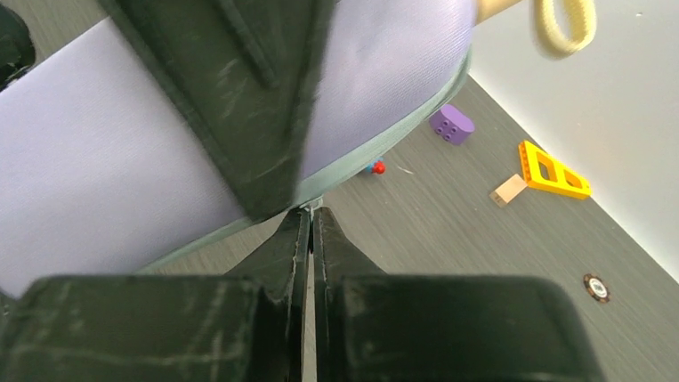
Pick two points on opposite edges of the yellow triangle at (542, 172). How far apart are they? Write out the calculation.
Actual size: about 12.1 cm
Edges: (519, 157), (581, 199)
Size in pixels = sqrt((581 - 519)^2 + (199 - 157)^2) = 75 px
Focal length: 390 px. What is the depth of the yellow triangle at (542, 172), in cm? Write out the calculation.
Distance = focal length * actual size / size in pixels = 390 * 12.1 / 75 = 62.9 cm
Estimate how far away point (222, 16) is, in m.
0.094
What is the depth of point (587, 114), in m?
0.647
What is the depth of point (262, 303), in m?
0.040
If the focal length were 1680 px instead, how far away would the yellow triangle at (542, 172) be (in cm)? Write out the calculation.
Distance = focal length * actual size / size in pixels = 1680 * 12.1 / 75 = 271.0 cm
